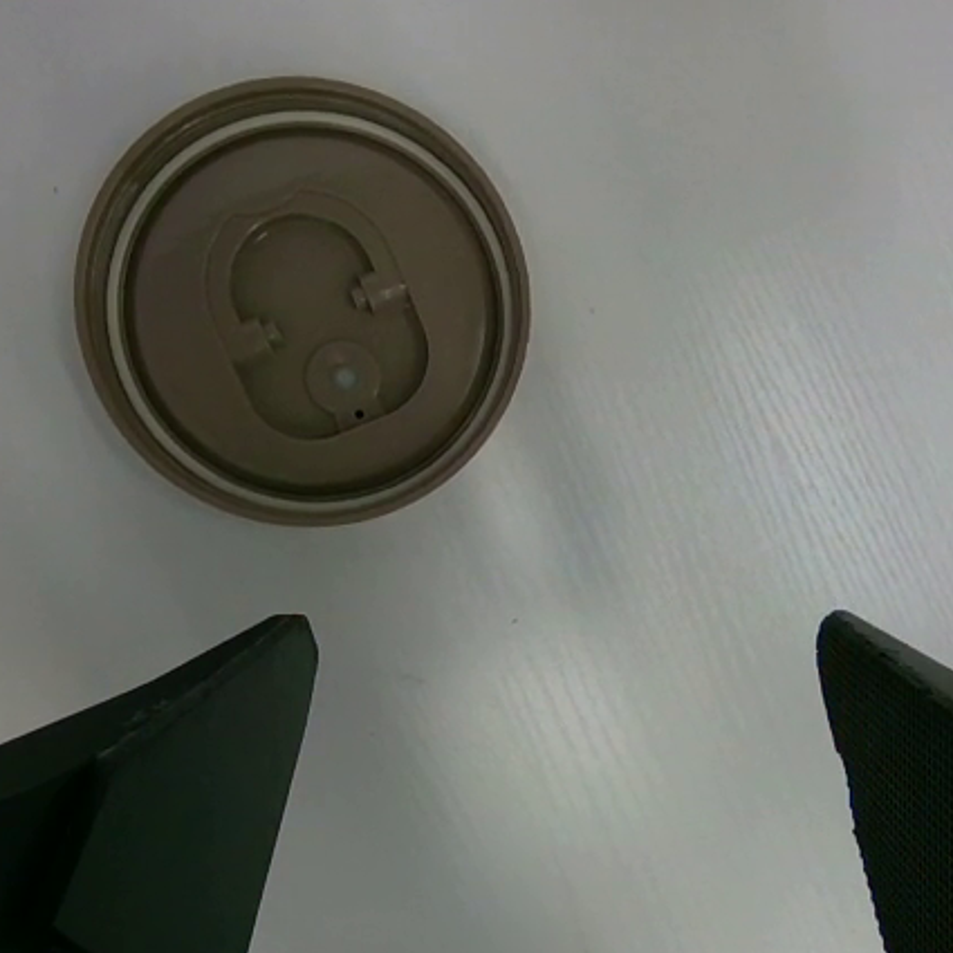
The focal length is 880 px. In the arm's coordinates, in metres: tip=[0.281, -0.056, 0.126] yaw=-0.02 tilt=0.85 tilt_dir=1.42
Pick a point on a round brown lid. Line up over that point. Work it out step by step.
Round brown lid: at (301, 297)
Going straight down, the gripper lands at: (507, 578)
Offset right in the picture ~ -0.058 m
Offset up in the picture ~ 0.078 m
Picture right, in the arm's axes = (cos(yaw), sin(yaw)) = (cos(-0.02), sin(-0.02)) = (1.000, -0.020)
Picture up, in the arm's axes = (-sin(yaw), cos(yaw)) = (0.020, 1.000)
Move = offset right * picture right + offset up * picture up = -0.058 * (1.000, -0.020) + 0.078 * (0.020, 1.000) = (-0.056, 0.079) m
New position = tip + move = (0.281, -0.056) + (-0.056, 0.079) = (0.225, 0.023) m
Distance to move = sqrt((-0.056)**2 + 0.079**2) = 0.097 m
Lined up before the move (within 0.02 m)? 0.097 >= 0.02, so no
